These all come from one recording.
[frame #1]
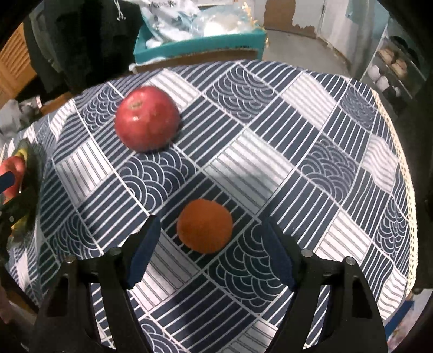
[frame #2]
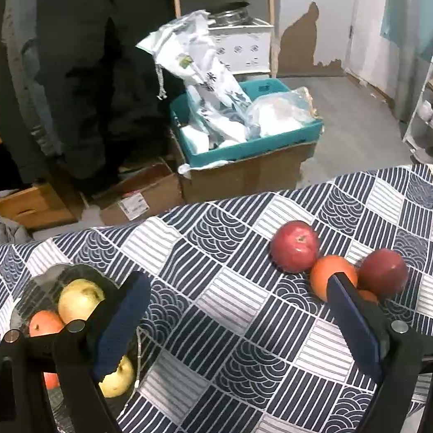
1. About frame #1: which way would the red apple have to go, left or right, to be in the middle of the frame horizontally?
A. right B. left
A.
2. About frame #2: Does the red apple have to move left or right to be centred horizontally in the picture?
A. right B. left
B.
